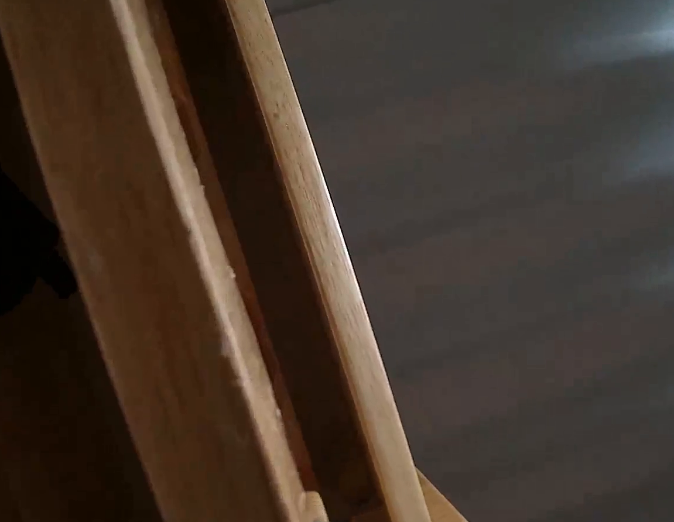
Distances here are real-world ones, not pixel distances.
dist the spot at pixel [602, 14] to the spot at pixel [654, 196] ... 15.2 inches
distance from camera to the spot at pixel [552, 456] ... 41.4 inches
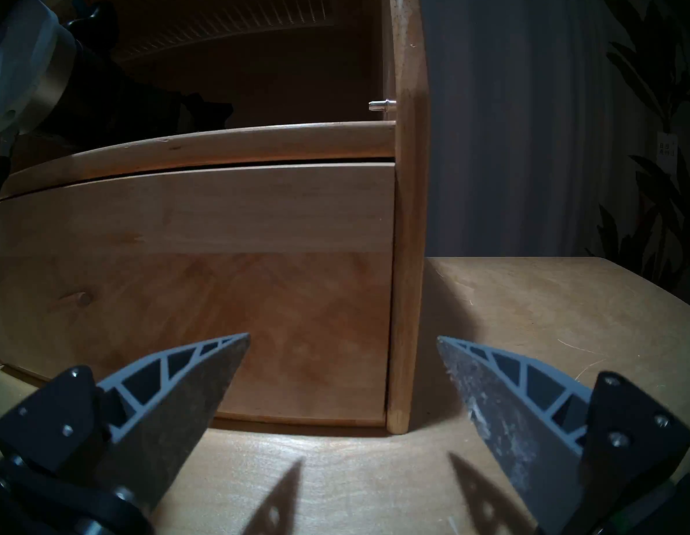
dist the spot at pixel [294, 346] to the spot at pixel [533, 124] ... 41.4 inches
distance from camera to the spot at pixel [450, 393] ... 7.5 inches
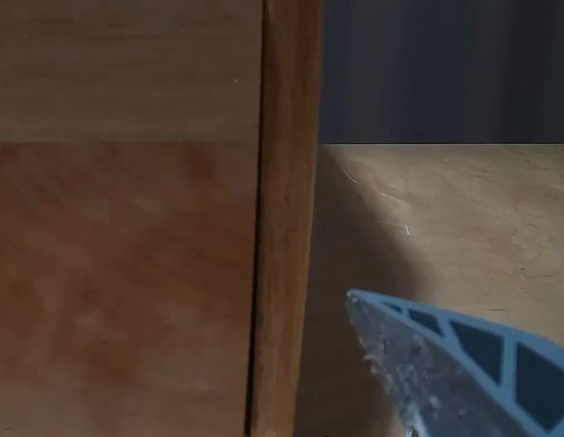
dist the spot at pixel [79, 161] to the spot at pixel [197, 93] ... 1.3 inches
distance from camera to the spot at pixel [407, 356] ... 3.7 inches
